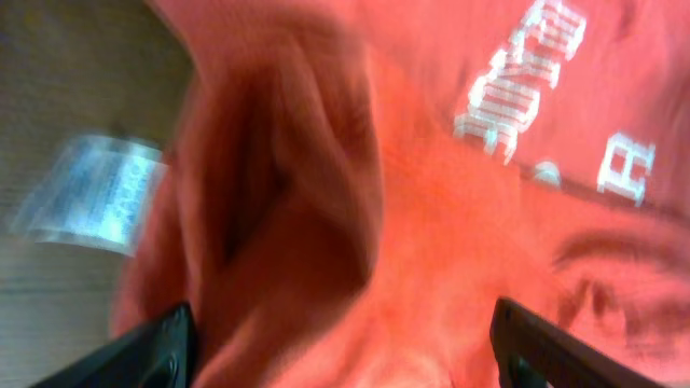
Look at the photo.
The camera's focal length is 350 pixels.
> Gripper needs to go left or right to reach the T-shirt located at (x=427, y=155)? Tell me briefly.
Right.
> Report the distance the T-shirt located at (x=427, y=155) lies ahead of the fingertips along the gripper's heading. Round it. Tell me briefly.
Still 0.08 metres.
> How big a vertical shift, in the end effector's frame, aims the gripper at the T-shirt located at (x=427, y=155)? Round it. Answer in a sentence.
The T-shirt located at (x=427, y=155) is 0.02 metres up.
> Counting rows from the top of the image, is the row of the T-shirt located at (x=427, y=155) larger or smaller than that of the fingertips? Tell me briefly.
The row number is smaller for the T-shirt located at (x=427, y=155).
